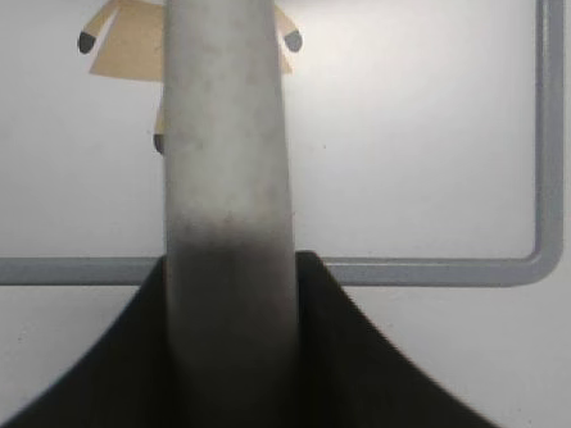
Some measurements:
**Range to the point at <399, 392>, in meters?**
0.077

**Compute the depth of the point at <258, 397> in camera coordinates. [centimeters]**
9.4

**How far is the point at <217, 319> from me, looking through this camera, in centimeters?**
9.3

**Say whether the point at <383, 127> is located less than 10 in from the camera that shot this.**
Yes

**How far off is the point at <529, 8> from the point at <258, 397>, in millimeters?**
146

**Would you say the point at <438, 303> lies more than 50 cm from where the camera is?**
No

